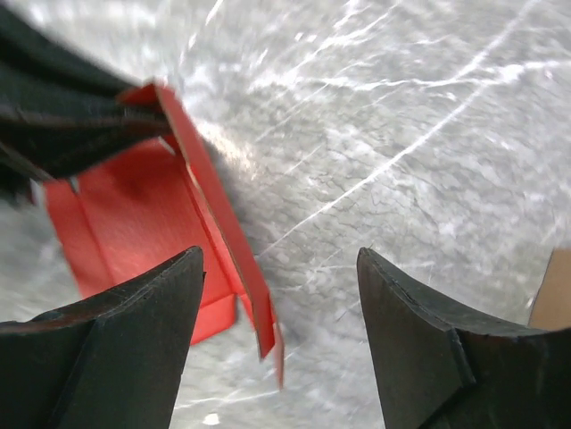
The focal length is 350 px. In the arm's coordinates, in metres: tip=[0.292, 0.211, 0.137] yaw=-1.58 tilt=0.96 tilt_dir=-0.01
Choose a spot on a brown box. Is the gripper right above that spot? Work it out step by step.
Brown box: at (551, 306)
Going straight down, the gripper lands at: (287, 249)
Error right in the image: about 0.196 m
Error up in the image: about -0.042 m
Image right, in the arm's axes = (cos(yaw), sin(yaw)) = (cos(-1.58), sin(-1.58)) = (-0.009, -1.000)
Image up, in the arm's axes = (-sin(yaw), cos(yaw)) = (1.000, -0.009)
Move = error right * image right + error up * image up = 0.196 * (-0.009, -1.000) + (-0.042) * (1.000, -0.009) = (-0.044, -0.196) m
Goal = tip + move = (0.292, 0.211) + (-0.044, -0.196) = (0.248, 0.015) m
Distance to move = sqrt((-0.044)^2 + (-0.196)^2) = 0.201 m
Lined up (within 0.02 m)? 0.201 >= 0.02, so no
